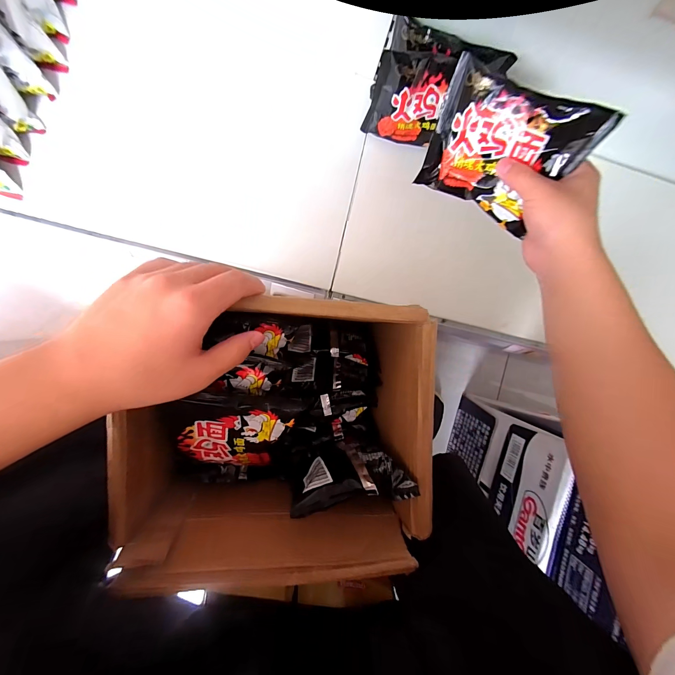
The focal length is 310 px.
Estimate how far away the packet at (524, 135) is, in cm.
33.7
